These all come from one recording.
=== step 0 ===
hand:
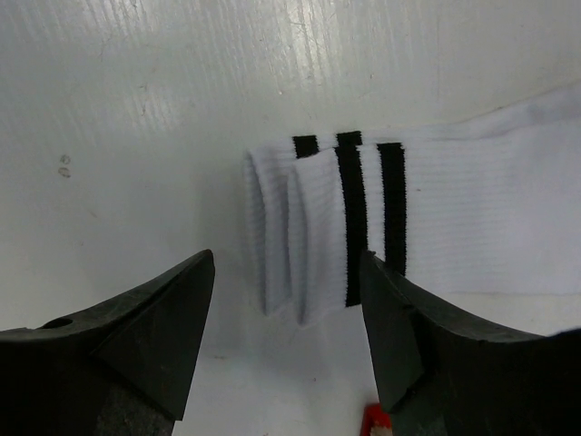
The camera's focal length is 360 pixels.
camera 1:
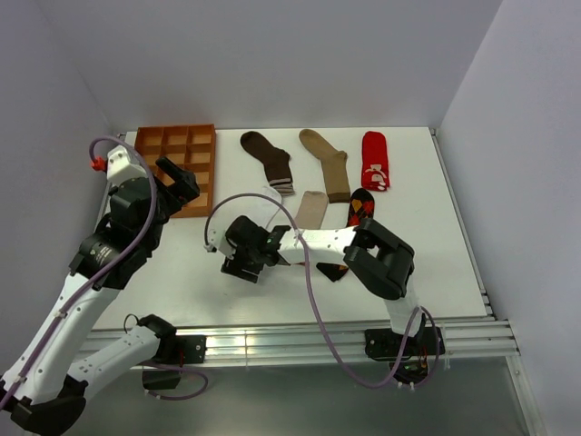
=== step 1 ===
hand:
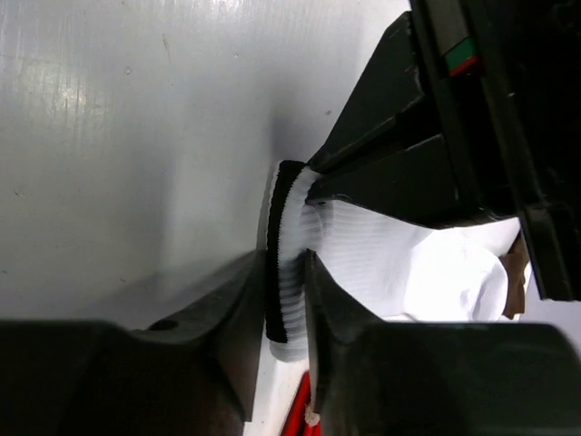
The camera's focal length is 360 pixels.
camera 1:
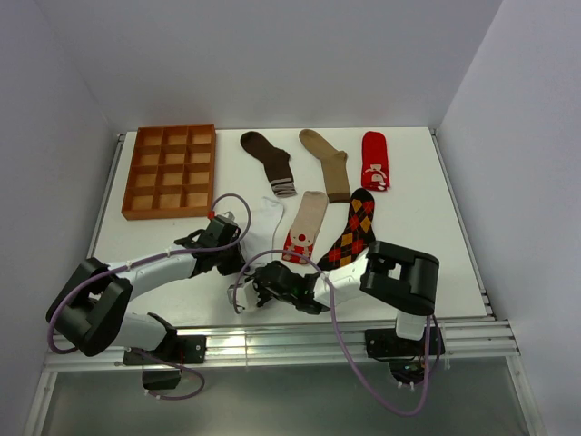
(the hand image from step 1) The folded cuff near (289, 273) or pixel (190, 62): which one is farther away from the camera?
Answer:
The folded cuff near (289, 273).
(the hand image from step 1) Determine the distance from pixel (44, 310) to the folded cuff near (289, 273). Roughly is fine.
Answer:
8cm.
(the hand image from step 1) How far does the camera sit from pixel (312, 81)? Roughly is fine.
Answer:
15cm.
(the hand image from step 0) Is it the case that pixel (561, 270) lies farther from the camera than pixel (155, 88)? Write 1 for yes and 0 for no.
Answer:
1
